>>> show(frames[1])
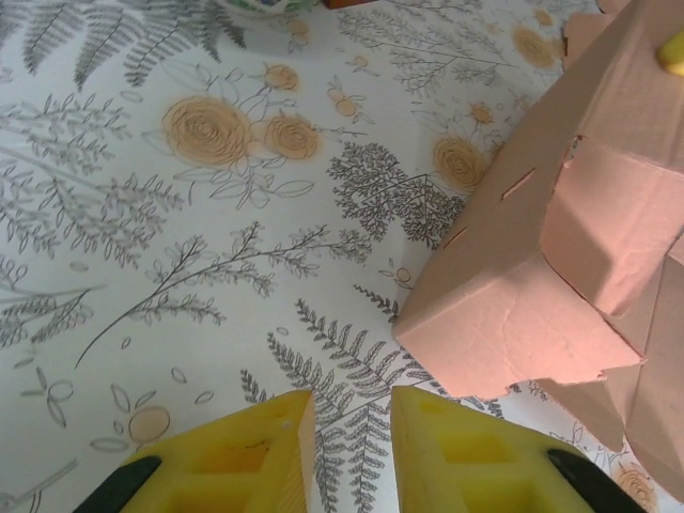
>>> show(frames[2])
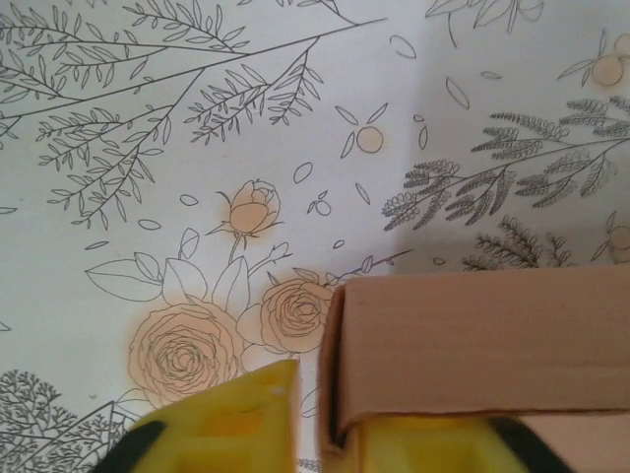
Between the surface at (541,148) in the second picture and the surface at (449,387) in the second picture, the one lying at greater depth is the surface at (541,148) in the second picture.
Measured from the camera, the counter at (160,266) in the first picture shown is 0.16 m away.
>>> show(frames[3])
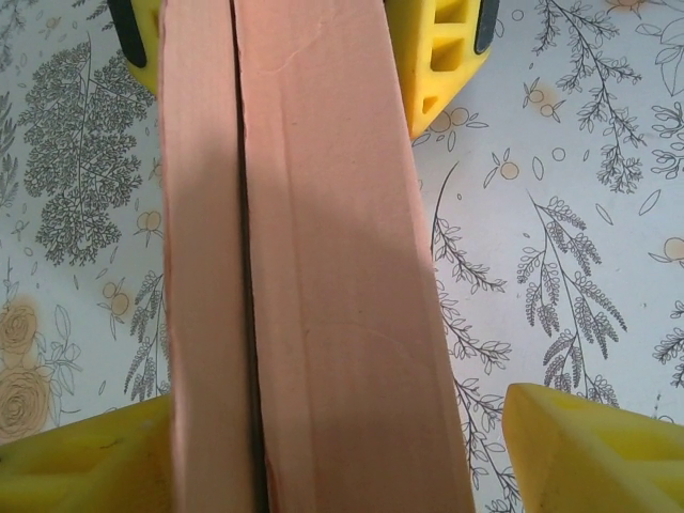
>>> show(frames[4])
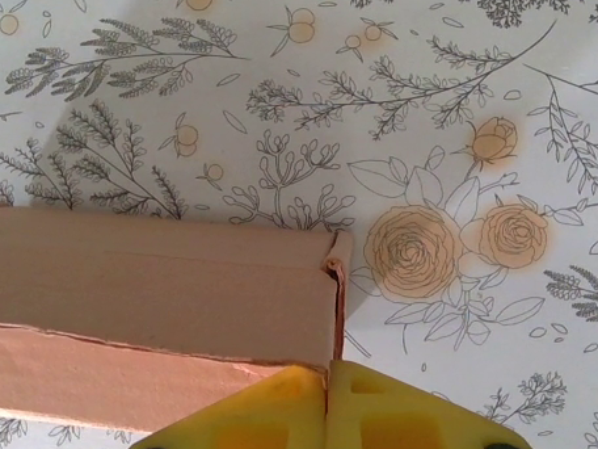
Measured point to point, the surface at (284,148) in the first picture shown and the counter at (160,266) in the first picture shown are 0.09 m apart.
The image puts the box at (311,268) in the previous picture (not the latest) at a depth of 0.08 m.
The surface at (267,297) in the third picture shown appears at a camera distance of 0.08 m.
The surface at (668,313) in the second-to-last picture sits 0.16 m from the camera.
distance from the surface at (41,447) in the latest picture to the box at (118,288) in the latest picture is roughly 0.15 m
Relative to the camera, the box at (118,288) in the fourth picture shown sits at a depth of 0.13 m.
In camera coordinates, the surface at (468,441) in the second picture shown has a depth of 0.06 m.
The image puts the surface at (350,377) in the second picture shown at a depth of 0.08 m.
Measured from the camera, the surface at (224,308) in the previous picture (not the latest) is 0.08 m away.
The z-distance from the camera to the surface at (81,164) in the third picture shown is 0.25 m.
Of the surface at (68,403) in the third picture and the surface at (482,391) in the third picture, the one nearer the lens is the surface at (482,391) in the third picture.
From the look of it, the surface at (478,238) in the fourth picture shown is 0.21 m from the camera.
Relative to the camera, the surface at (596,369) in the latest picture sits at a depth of 0.20 m.
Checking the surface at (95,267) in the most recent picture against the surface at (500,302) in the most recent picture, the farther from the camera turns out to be the surface at (500,302) in the most recent picture.
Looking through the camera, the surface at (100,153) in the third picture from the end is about 0.13 m away.
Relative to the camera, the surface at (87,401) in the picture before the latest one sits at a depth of 0.21 m.
